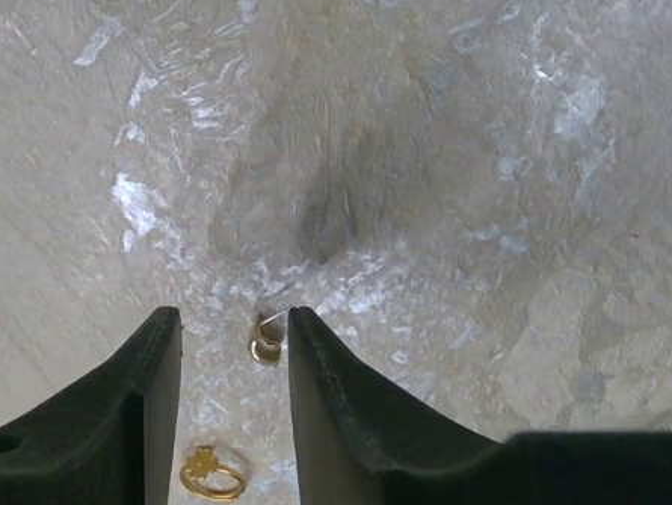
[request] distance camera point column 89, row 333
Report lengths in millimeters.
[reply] around 176 millimeters
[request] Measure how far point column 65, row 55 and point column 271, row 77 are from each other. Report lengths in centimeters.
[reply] around 4.5 centimeters
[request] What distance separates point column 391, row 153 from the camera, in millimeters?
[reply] around 142 millimeters
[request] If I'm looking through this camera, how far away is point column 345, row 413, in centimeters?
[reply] around 8.6 centimeters
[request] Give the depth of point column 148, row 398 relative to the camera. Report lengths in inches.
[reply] around 3.6 inches
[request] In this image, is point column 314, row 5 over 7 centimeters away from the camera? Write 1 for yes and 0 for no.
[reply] 1
